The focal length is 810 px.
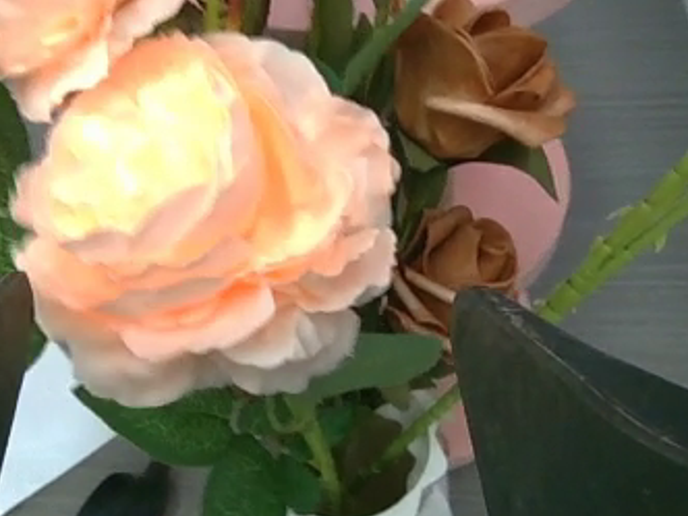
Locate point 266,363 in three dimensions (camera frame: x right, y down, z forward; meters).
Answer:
(-0.014, 0.018, 0.141)

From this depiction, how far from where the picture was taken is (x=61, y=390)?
570 mm

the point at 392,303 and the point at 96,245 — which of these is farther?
the point at 392,303

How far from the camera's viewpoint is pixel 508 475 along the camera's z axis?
124 mm

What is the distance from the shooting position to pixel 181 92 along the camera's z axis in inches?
5.09

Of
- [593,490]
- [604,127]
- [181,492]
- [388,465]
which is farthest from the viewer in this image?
[604,127]

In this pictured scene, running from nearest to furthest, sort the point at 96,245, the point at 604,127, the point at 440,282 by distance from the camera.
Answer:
1. the point at 96,245
2. the point at 440,282
3. the point at 604,127

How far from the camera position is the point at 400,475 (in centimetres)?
28.5

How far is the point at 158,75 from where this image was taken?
0.432 ft

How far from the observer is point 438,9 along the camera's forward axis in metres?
0.213

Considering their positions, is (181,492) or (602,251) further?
(181,492)

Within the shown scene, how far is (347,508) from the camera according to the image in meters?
0.281

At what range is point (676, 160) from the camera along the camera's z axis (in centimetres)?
65.3

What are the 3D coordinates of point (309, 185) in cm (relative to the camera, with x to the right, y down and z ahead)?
(-0.6, -1.3, 14.2)

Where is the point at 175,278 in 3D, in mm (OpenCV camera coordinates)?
(-27, 3, 129)

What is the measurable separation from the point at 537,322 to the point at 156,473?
1.453 feet

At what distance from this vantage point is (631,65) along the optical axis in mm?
717

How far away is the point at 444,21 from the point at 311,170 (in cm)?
7.9

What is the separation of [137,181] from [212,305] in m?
0.025

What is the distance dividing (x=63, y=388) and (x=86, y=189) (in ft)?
1.594

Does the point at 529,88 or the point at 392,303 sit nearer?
the point at 529,88

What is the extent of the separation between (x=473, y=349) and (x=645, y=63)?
2.122 feet
